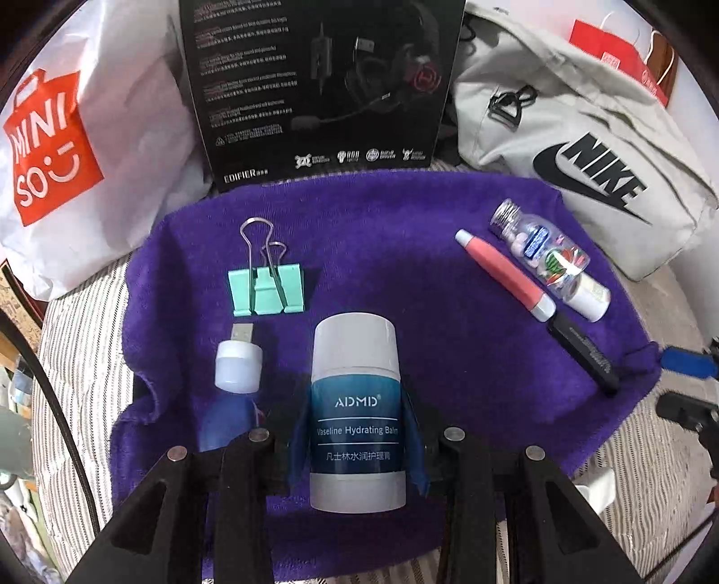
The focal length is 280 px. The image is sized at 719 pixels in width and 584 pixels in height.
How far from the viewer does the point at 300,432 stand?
0.269 ft

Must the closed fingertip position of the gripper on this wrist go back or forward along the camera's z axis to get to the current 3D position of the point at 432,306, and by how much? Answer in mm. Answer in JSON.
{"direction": "forward", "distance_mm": 30}

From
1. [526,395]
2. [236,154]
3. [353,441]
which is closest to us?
[353,441]

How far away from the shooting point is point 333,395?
3.50 inches

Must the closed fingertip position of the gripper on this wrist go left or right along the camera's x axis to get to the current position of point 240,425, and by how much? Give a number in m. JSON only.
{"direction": "left", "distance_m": 0.043}

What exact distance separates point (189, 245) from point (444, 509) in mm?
214

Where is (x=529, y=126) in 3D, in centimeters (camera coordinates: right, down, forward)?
(15.9, -17.0, 17.1)

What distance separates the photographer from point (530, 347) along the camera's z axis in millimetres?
149

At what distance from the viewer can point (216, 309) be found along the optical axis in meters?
0.15

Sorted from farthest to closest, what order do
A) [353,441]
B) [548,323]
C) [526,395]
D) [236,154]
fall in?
[236,154]
[548,323]
[526,395]
[353,441]

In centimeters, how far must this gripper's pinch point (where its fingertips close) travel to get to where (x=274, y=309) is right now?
6.0

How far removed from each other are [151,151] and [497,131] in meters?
0.29

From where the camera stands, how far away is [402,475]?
0.279 feet

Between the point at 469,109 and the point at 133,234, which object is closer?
the point at 133,234

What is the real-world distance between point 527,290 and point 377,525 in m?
0.17

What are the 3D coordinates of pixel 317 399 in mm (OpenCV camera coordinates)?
(-13, 31, 93)

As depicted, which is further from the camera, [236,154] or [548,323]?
[236,154]

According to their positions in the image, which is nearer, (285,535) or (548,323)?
(285,535)

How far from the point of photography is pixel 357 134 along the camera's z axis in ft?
0.66

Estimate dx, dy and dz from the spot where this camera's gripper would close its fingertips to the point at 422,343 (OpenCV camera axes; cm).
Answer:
(3.7, -1.7, 1.7)

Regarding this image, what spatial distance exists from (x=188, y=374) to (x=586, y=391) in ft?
0.81

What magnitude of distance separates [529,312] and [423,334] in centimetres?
8.2

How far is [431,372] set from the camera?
0.459 ft

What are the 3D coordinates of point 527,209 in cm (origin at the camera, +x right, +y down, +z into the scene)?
(15.6, -9.3, 20.2)

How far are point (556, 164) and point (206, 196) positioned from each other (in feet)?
1.06

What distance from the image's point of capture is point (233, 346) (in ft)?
0.39

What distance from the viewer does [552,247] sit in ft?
0.51
